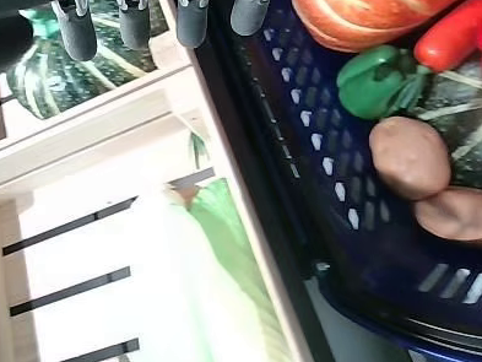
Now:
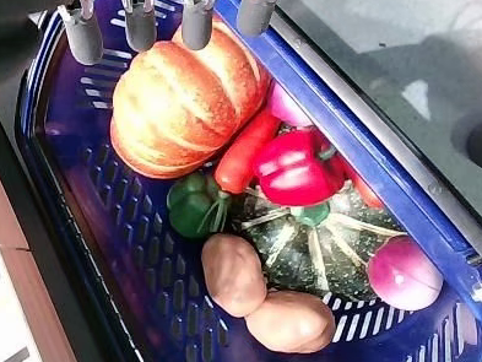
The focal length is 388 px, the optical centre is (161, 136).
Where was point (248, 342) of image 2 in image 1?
[412, 224]
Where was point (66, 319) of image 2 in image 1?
[247, 146]
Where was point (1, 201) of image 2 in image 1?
hidden
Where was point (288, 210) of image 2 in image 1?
out of view
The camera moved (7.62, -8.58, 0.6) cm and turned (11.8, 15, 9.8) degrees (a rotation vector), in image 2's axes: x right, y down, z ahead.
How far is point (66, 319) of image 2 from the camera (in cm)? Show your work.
Match in image 1: (247, 146)
Lens distortion: small
With the camera's turn undone = (247, 146) rotated by (-11.8, -15, -9.8) degrees = (152, 220)
Parallax in y = 220 - 319 = -99 px
Pixels from centre = 220 - 136 = 84 px
Depth = (focal length · move down - pixels from centre · move ahead) / parallax = (388 · (-8.58) - 84 · 0.6) / (-99) = (-3329.04 - 50.4) / (-99) = -3379.44 / (-99) = 34.1 cm
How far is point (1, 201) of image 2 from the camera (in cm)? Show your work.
Match in image 1: hidden, so can't triangulate
Depth ≈ 38.6 cm
